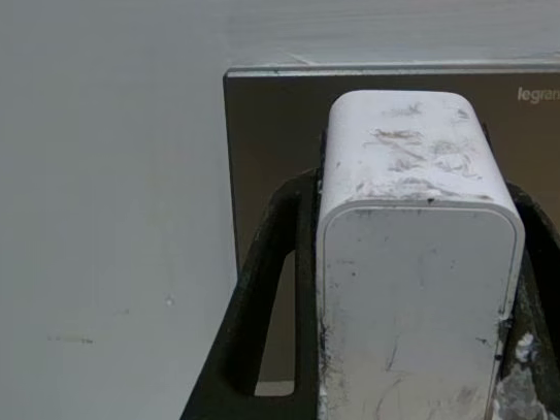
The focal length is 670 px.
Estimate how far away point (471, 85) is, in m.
0.167
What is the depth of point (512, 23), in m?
0.169
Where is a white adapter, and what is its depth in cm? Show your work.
Pixel: (417, 311)
Opposite edges: (318, 291), (515, 296)
Apparent size = √((515 − 318)² + (296 − 291)²) = 197 px
Actual size ≈ 3.0 cm
Depth = focal length × actual size ÷ apparent size = 670 × 3.0 ÷ 197 = 10.2 cm
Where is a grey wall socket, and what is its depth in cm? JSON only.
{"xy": [267, 144], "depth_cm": 17.0}
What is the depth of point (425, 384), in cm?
10.9
